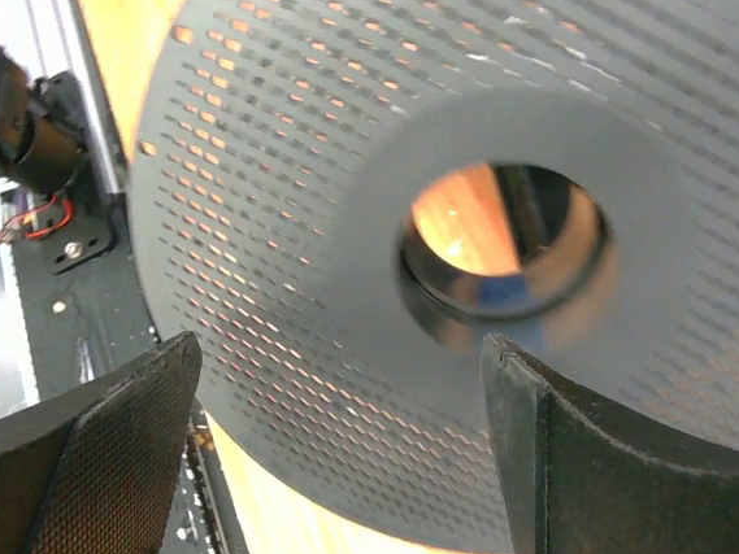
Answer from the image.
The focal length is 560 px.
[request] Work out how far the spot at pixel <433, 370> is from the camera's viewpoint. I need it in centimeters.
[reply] The spot at pixel <433, 370> sits about 15.4cm away.
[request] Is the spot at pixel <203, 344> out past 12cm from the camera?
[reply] Yes.
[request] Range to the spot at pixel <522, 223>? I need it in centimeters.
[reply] Somewhere near 36.6cm.
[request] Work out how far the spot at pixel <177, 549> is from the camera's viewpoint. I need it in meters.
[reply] Its depth is about 0.412m.
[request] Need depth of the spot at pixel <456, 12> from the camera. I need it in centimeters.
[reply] I'd estimate 11.6cm.
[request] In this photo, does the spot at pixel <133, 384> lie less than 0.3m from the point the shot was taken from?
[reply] Yes.
